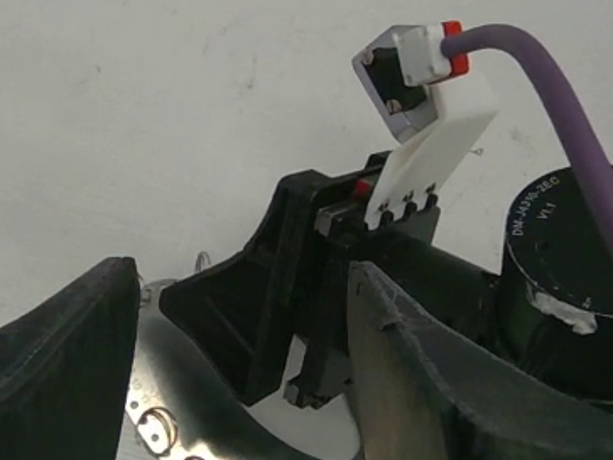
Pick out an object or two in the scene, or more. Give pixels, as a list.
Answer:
- purple cable (585, 166)

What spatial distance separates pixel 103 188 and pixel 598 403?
291 millimetres

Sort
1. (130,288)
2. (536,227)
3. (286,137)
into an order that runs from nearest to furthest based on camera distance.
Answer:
1. (130,288)
2. (536,227)
3. (286,137)

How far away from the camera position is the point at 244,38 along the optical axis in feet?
1.590

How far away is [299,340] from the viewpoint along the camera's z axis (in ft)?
1.018

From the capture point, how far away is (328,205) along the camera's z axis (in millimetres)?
277

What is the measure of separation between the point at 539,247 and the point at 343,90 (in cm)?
30.3

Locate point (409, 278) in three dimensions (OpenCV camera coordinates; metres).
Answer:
(0.038, 0.018, 0.275)

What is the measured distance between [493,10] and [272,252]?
1.164 ft

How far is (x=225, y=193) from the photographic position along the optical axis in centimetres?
43.7

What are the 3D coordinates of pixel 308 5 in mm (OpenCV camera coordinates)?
(1, -158, 511)

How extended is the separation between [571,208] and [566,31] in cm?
41.2

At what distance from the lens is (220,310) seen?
12.92 inches

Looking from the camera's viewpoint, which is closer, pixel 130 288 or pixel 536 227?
pixel 130 288

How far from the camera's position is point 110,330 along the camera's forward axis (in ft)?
0.398

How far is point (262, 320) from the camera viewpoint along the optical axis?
297 mm

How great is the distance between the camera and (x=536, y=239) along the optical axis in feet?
0.687

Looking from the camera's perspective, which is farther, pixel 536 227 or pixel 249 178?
pixel 249 178
